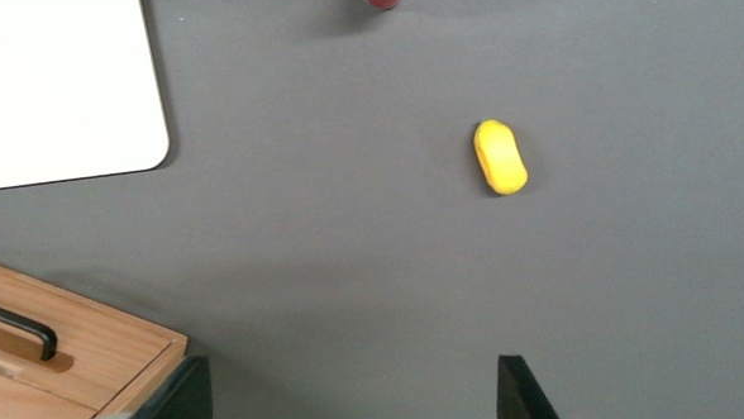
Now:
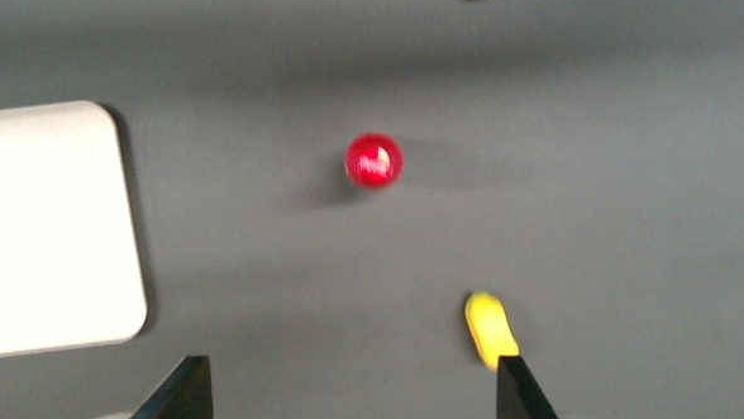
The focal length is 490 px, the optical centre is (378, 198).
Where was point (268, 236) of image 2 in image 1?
[281, 66]
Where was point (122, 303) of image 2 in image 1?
[146, 135]
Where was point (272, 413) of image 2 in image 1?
[289, 242]
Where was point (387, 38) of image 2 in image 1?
out of view
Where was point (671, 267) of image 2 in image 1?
[689, 97]
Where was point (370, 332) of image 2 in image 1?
[381, 162]
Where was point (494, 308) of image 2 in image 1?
[502, 130]
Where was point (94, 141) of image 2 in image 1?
out of view
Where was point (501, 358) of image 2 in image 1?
on the gripper
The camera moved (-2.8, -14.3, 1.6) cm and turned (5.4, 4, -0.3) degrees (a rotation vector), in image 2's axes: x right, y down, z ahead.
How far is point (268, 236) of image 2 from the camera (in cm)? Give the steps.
Match in image 1: (281, 66)
Lens distortion: small
Corrected for the turn = (281, 66) rotated by (-5.4, -4, 0.3) degrees = (248, 112)
Disparity in y = 112 - 236 = -124 px
Pixels from centre = 112 - 198 = -86 px
Depth = (focal length * move down - pixels from centre * move ahead) / disparity = (490 * (-14.3) - (-86) * 1.6) / (-124) = (-7007 - (-137.6)) / (-124) = -6869.4 / (-124) = 55.4 cm
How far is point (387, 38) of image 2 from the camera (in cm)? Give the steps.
Match in image 1: out of view, so can't triangulate
Estimated depth ~ 53.1 cm
